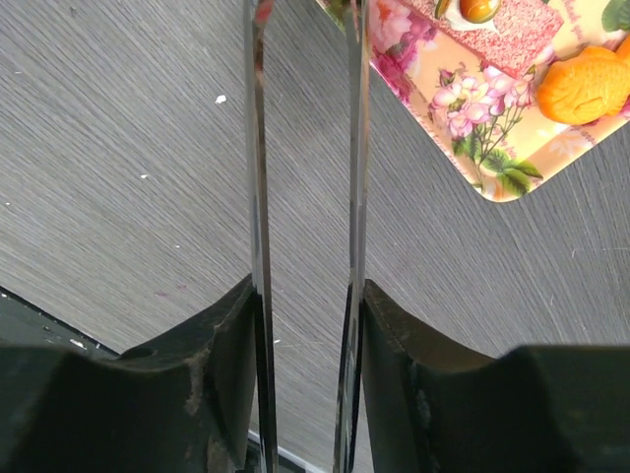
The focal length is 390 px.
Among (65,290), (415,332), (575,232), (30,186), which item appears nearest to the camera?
(415,332)

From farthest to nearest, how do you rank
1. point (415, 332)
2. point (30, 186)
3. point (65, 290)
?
1. point (65, 290)
2. point (30, 186)
3. point (415, 332)

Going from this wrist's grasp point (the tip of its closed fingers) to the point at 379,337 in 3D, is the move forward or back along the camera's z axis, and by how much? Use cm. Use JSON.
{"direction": "back", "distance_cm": 6.2}

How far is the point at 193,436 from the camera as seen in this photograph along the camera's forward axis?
6.5cm

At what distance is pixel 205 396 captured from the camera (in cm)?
6.5

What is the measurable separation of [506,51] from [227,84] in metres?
0.13

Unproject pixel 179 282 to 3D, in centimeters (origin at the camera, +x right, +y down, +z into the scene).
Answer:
(-9.1, 3.1, 25.5)

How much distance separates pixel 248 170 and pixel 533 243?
20.3 cm

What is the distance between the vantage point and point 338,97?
0.20 m

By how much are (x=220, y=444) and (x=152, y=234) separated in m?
0.18

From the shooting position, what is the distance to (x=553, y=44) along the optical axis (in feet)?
0.62

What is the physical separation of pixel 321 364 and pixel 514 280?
0.17 metres

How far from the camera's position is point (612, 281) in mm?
303

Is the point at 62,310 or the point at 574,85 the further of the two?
the point at 62,310

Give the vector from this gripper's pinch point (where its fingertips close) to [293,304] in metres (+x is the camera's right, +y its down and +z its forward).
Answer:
(-0.014, 0.032, 0.130)

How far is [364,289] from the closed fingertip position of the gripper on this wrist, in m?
0.03

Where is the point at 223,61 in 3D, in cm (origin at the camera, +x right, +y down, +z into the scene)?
(-4.4, -8.3, 18.2)

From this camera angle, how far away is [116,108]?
0.19m

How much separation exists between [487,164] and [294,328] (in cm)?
17.6

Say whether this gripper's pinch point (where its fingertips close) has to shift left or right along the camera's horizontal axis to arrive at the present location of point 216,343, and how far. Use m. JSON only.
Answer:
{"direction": "left", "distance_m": 0.018}

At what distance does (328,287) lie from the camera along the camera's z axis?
0.894ft

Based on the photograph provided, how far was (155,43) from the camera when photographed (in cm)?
17.5

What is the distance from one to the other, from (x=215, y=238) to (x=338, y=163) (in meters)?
0.09

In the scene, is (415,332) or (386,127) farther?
(386,127)

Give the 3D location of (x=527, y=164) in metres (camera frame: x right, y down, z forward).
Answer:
(0.125, -0.043, 0.226)

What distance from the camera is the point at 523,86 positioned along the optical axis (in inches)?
7.92

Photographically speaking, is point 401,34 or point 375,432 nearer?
point 375,432
